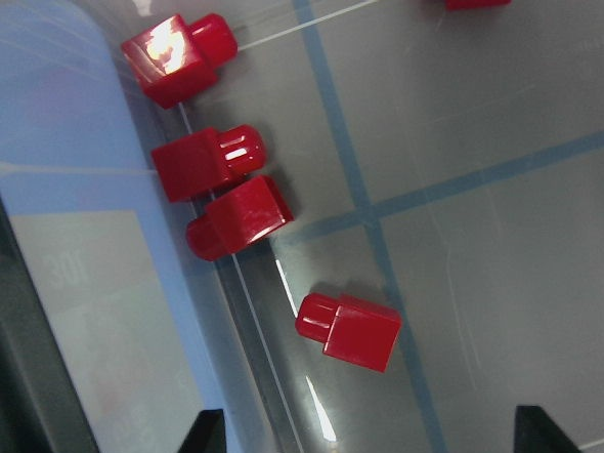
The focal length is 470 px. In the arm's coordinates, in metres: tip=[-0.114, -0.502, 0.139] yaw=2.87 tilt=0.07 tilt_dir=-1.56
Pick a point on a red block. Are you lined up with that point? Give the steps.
Red block: pixel (174, 56)
Spot straight below the gripper: (358, 343)
Offset right in the image: about -0.097 m
Offset up in the image: about 0.158 m
Image right, in the arm's axes = (cos(yaw), sin(yaw)) = (cos(2.87), sin(2.87)) = (-0.963, 0.268)
Image up, in the arm's axes = (-sin(yaw), cos(yaw)) = (-0.268, -0.963)
Move = offset right * image right + offset up * image up = -0.097 * (-0.963, 0.268) + 0.158 * (-0.268, -0.963) = (0.051, -0.178) m
Goal = tip + move = (-0.114, -0.502) + (0.051, -0.178) = (-0.063, -0.680) m
Distance to move = sqrt(0.051^2 + (-0.178)^2) = 0.185 m
Lined up (within 0.02 m)? 0.185 >= 0.02, so no
